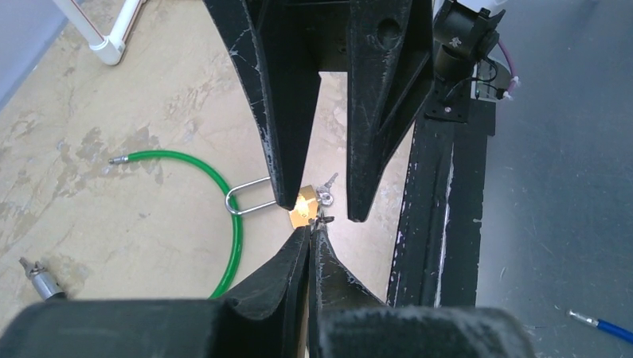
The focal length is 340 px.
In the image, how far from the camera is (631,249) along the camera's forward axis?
1.448ft

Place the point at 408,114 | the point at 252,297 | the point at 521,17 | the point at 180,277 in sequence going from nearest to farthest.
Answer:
the point at 252,297, the point at 408,114, the point at 180,277, the point at 521,17

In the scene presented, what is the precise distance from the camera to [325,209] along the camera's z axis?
499 mm

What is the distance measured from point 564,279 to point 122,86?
2.485ft

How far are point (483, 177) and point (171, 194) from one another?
469 millimetres

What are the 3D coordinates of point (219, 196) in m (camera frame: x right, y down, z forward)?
(-0.145, 0.027, 0.518)

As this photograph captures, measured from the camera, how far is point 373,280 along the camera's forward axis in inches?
17.89

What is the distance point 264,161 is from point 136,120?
239mm

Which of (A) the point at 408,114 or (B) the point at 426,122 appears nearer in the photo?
(A) the point at 408,114

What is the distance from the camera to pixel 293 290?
0.084 metres

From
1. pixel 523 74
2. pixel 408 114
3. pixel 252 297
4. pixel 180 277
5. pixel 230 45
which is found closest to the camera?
pixel 252 297

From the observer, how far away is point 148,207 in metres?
0.518

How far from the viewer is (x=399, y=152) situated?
0.530m

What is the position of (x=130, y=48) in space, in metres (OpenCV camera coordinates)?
(-0.350, -0.246, 0.655)

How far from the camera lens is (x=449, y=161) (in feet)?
1.679

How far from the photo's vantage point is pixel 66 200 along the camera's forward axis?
53.2cm

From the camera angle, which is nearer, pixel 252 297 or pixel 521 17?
pixel 252 297

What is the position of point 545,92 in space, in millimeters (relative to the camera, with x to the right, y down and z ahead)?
(380, -144, 550)

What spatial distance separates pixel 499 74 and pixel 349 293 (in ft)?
1.987

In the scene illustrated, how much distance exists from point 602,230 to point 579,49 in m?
0.334

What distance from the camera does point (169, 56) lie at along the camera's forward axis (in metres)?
0.641

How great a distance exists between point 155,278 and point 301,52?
0.427 metres

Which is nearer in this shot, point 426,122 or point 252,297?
point 252,297
